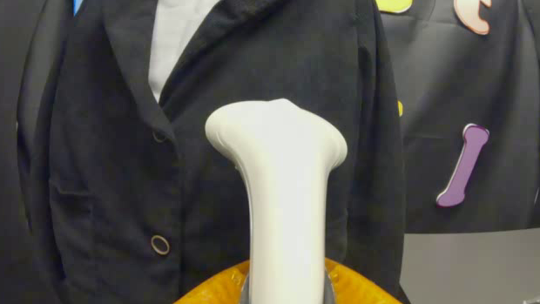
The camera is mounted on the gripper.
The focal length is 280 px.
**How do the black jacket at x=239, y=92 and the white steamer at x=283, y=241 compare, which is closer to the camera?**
The white steamer

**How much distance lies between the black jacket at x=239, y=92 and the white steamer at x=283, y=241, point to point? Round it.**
18 cm

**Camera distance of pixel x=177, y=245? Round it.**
25 cm

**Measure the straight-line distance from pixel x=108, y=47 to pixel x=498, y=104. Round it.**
101 cm

